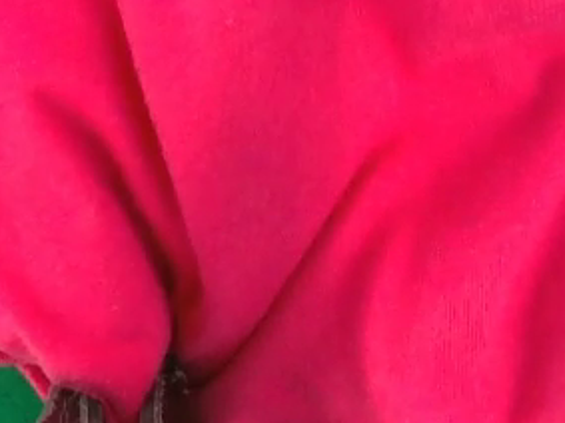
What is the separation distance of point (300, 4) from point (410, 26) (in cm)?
1.7

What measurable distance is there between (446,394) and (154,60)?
68 millimetres

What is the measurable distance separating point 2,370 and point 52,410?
2.5 cm

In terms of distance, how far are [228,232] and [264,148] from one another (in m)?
0.01

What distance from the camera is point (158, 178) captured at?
11.6cm

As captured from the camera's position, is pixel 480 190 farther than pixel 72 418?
Yes

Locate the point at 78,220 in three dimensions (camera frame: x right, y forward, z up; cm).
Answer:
(-3.0, 11.1, -0.1)

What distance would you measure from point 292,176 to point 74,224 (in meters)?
0.03

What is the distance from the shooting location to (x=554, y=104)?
0.419 feet

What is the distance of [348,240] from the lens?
0.416 ft

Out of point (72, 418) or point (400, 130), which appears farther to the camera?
point (400, 130)

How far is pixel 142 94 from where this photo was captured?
114 mm

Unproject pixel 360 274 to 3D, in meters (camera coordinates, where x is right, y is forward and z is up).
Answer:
(0.012, 0.128, -0.010)

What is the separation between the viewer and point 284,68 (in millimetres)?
115

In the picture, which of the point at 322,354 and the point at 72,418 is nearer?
the point at 72,418

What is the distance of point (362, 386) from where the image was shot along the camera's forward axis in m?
0.13

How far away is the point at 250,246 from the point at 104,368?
29 mm

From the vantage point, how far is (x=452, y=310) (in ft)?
0.41

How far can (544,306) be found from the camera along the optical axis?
131mm

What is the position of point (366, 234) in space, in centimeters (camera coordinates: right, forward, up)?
(1.3, 12.7, -0.4)

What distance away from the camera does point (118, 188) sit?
11.5cm
